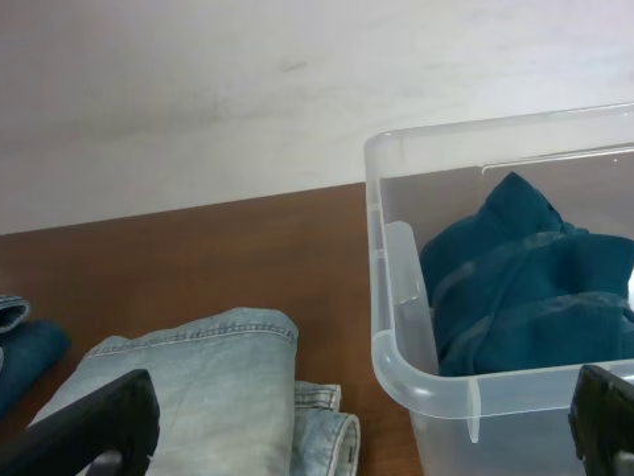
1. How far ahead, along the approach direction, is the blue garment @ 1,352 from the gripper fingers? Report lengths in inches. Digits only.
6.4
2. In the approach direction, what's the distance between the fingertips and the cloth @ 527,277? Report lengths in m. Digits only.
0.168
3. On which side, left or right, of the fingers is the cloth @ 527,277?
right
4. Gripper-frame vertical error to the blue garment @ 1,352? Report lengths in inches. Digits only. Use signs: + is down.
5.2
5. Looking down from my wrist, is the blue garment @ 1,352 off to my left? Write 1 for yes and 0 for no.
1
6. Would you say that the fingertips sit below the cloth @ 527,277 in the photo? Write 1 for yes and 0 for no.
1
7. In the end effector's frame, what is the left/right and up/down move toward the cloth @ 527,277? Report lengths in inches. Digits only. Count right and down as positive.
(4.1, 2.8)
